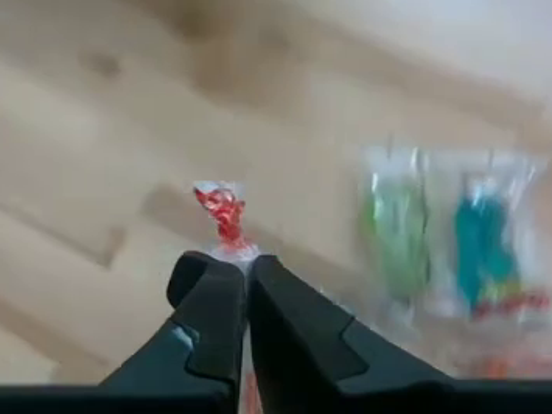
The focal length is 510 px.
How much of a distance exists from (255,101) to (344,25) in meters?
0.056

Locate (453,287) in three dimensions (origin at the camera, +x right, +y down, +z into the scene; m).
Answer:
(0.066, 0.030, 0.202)

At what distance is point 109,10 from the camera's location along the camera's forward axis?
0.249m

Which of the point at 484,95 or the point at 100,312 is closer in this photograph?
the point at 100,312

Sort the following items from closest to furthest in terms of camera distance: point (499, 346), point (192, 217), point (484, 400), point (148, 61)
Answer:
point (484, 400) < point (499, 346) < point (192, 217) < point (148, 61)

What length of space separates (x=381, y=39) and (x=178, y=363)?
21.1 centimetres

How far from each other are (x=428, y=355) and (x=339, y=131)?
98 millimetres

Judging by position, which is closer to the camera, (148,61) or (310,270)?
(310,270)

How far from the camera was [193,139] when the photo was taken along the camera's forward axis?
0.753 feet

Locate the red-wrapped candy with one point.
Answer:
[224, 215]

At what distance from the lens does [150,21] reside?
9.69 inches

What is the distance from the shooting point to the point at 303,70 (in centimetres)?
23.7

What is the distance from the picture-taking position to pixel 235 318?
76 millimetres

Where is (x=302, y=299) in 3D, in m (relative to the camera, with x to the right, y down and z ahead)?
(0.004, 0.015, 0.085)

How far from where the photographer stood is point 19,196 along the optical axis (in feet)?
0.736

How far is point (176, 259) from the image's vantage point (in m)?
0.216

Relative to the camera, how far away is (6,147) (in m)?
0.231
